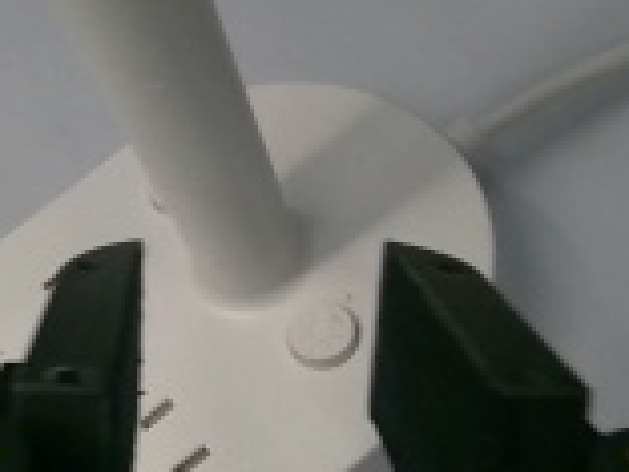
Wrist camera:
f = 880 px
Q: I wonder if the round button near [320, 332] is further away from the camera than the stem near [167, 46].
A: Yes
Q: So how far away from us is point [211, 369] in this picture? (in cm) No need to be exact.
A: 18 centimetres
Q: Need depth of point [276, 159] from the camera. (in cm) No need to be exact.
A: 21 centimetres
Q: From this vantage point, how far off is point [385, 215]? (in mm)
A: 193 millimetres
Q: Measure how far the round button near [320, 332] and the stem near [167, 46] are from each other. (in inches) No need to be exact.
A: 3 inches
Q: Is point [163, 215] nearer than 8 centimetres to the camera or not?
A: No
